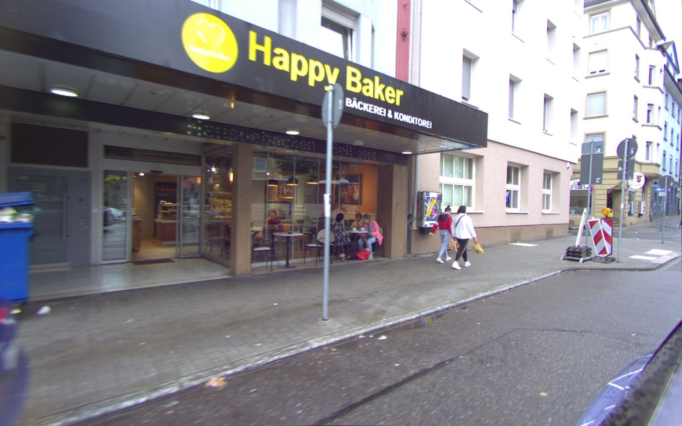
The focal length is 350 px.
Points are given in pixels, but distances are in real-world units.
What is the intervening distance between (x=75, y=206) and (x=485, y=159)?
12.5 meters

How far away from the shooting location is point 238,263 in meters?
7.16

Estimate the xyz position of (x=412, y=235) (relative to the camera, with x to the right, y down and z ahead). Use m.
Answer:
(2.26, 0.78, 10.54)

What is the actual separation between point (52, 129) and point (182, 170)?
271cm

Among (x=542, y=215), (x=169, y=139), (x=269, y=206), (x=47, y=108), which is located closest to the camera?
(x=47, y=108)

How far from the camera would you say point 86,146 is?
785 centimetres

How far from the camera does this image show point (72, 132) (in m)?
7.69

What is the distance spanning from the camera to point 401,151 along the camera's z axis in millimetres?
9958

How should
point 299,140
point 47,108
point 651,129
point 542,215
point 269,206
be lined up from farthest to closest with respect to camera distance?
point 651,129
point 542,215
point 269,206
point 299,140
point 47,108

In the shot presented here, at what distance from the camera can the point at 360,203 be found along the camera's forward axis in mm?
10100

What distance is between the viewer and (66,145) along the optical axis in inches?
299

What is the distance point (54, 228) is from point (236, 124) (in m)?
4.56

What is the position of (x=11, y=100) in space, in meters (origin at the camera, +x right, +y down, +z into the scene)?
(-4.46, -1.43, 4.84)

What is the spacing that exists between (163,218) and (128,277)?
3795 mm

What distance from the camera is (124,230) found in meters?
8.57

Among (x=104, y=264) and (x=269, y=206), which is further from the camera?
(x=269, y=206)

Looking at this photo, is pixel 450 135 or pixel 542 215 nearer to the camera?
pixel 450 135

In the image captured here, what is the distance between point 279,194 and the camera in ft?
52.0

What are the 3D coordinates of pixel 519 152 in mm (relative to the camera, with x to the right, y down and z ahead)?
(7594, -2242, 14663)

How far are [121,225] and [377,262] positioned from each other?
6354mm

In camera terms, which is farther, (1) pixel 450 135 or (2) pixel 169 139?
(2) pixel 169 139

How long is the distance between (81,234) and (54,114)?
12.0 feet

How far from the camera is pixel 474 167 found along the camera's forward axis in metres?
13.2
